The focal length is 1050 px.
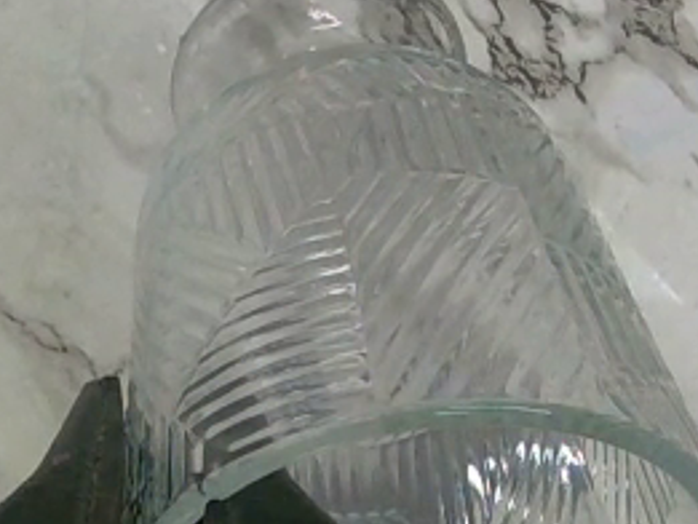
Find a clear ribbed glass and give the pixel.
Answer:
(381, 295)

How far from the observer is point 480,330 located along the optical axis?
0.12m

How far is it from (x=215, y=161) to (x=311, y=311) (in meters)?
0.03

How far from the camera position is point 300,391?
0.11m

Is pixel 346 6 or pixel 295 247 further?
pixel 346 6

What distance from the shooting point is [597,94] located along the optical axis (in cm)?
22.3

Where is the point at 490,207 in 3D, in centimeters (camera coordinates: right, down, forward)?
(1.7, -0.7, 13.2)

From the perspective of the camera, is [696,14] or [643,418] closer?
[643,418]

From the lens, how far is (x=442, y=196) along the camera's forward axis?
0.429 ft

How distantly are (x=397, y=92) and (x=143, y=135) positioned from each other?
8.5cm

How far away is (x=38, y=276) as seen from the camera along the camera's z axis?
21.8cm

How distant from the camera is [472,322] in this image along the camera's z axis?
0.12 meters

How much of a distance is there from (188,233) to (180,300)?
1.1cm

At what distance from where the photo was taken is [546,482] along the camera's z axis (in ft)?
0.51

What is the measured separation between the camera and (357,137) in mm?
137

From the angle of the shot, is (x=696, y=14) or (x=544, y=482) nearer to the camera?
(x=544, y=482)

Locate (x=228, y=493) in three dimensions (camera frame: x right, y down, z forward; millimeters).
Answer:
(-12, 23, 102)

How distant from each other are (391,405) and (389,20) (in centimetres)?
12.3
